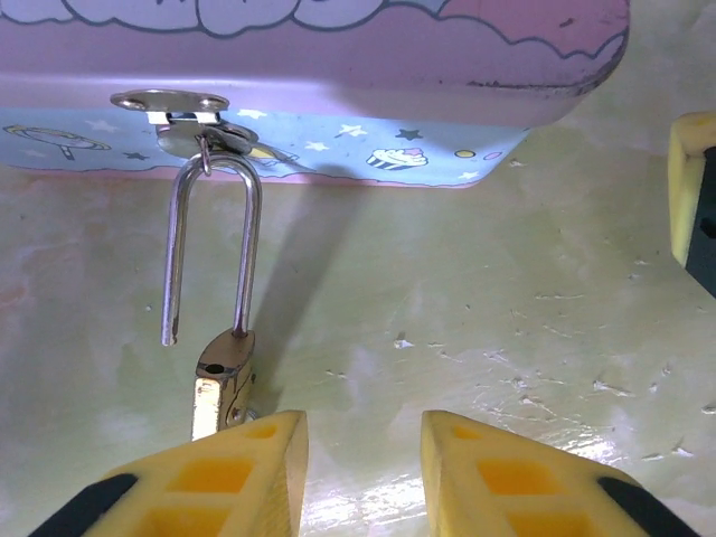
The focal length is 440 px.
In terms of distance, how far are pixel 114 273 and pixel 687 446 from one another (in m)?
0.202

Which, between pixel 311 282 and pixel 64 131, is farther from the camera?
pixel 311 282

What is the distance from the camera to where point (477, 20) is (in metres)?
0.079

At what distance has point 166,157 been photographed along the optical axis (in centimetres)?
13.1

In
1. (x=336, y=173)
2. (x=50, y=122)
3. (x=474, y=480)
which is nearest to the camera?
(x=474, y=480)

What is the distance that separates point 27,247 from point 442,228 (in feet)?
0.468

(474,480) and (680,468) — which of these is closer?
(474,480)

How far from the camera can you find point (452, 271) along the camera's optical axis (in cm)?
15.0

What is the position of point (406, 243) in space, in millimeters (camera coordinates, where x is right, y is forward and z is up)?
(17, 151, 9)

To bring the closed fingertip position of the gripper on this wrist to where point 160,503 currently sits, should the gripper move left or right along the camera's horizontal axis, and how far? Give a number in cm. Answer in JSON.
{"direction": "left", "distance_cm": 2.7}

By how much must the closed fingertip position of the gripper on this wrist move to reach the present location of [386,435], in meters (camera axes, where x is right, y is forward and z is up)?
(0.008, 0.050, -0.026)

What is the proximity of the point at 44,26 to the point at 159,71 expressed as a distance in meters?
0.022

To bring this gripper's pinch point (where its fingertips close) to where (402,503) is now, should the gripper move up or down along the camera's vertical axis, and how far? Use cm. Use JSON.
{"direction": "down", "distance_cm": 4.8}

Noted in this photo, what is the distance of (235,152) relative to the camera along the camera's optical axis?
4.51 inches

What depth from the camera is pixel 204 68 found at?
79 millimetres

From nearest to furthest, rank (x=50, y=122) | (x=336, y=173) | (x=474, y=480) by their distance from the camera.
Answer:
(x=474, y=480)
(x=50, y=122)
(x=336, y=173)

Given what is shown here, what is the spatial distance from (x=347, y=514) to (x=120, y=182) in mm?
136

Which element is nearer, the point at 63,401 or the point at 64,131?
the point at 64,131

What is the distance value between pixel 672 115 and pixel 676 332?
0.077m

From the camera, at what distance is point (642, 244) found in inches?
5.97

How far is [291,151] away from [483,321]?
0.275 ft

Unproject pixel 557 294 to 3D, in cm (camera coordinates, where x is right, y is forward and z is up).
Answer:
(6.8, 15.0, -0.9)

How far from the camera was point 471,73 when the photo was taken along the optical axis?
0.079m

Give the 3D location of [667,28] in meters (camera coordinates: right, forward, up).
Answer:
(0.112, 0.158, 0.087)

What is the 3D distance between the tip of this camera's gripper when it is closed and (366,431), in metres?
0.056

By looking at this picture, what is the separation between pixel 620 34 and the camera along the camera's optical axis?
7.9 centimetres

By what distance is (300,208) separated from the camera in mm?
152
